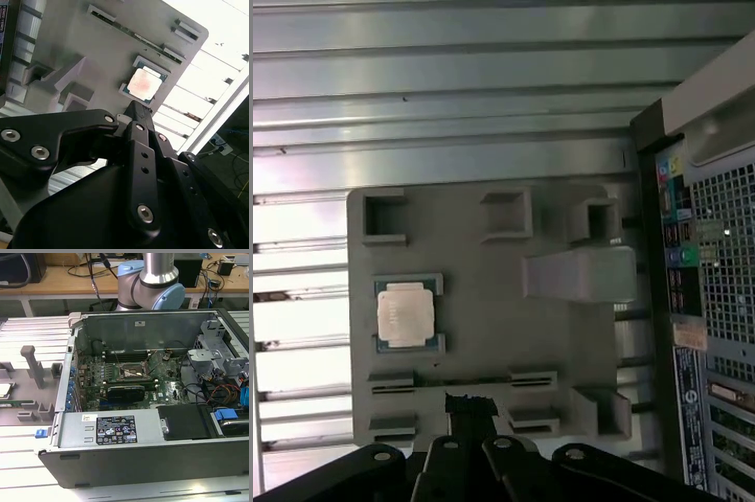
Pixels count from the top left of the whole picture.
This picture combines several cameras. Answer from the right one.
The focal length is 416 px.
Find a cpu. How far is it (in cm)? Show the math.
Pixel: (405, 316)
Endpoints: (405, 281), (405, 347)
Apparent span = 347 - 281 = 66 px
Real span ≈ 5.1 cm
Distance = focal length × real span / apparent span = 416 × 5.1 / 66 = 32.1 cm
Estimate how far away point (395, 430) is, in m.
0.307
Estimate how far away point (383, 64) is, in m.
0.347
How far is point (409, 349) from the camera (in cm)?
32.2
